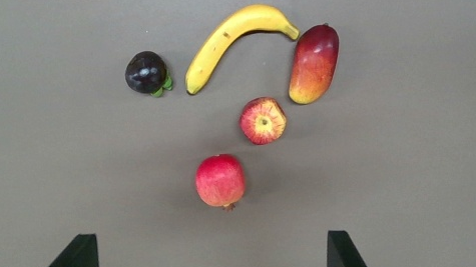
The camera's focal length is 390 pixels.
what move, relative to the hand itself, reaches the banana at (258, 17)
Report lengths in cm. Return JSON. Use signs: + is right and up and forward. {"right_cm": 3.6, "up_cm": 13.8, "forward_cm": 41.6}
